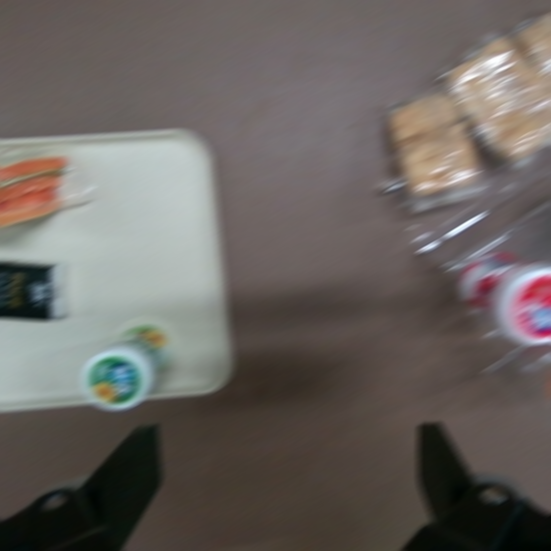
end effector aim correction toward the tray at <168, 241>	14 centimeters to the left, 5 centimeters up.
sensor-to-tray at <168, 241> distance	44 centimeters.
